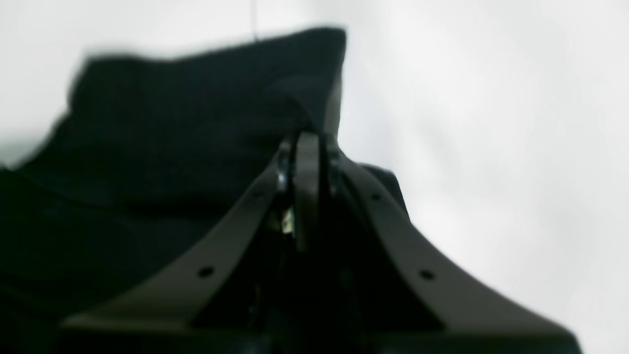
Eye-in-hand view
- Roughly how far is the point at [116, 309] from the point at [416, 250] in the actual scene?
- Approx. 6.2 centimetres.
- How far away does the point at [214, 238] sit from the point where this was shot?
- Approx. 6.9 centimetres.
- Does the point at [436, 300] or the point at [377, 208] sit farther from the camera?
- The point at [377, 208].
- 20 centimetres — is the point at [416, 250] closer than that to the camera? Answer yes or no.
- Yes.
